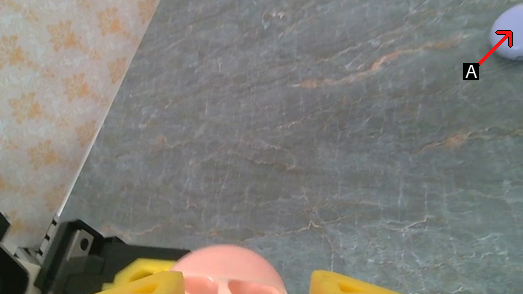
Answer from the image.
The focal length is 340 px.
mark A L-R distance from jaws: right by 22.2 centimeters
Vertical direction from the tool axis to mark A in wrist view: up
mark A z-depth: 28.6 centimeters
